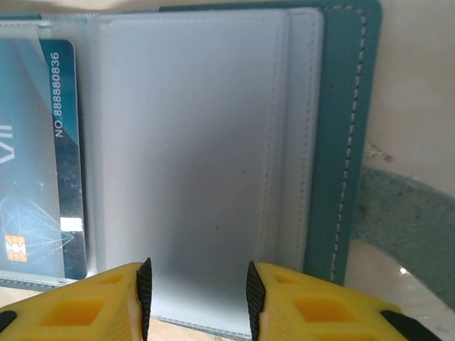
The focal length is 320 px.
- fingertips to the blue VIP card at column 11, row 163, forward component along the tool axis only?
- roughly 2.9 centimetres
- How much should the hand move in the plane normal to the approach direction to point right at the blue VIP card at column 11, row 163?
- left: 6.5 centimetres, up: 2.3 centimetres
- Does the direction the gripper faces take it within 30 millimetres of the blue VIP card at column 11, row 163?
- no
